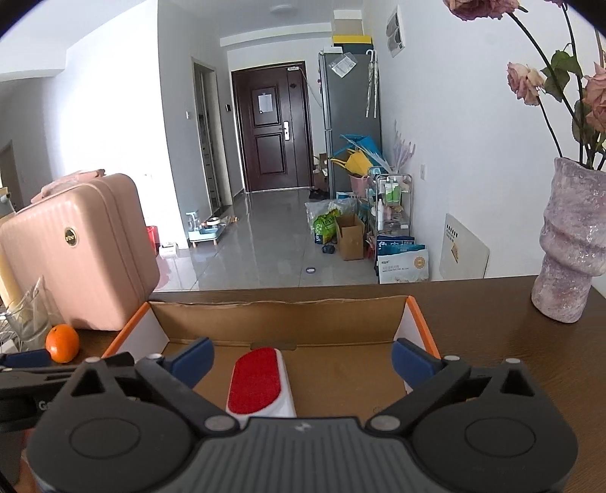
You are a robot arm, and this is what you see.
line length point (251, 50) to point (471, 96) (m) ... 4.072
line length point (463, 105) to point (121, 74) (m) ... 2.856
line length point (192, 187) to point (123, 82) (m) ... 1.438
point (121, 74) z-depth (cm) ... 176.0
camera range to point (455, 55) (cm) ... 79.7
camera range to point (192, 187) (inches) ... 110.9
